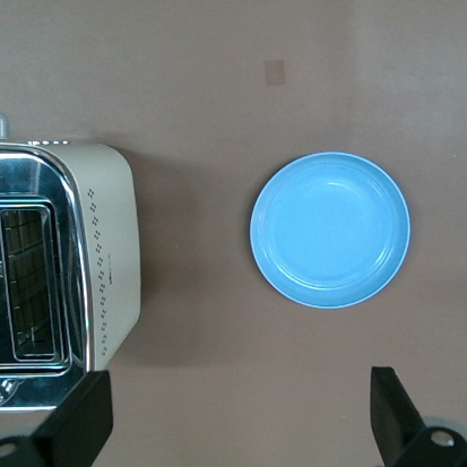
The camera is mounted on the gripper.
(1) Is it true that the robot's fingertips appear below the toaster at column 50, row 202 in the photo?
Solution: yep
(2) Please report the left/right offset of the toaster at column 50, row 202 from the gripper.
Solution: left by 17.9 cm
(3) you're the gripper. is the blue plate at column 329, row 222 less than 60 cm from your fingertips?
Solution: yep
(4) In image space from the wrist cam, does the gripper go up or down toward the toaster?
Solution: up
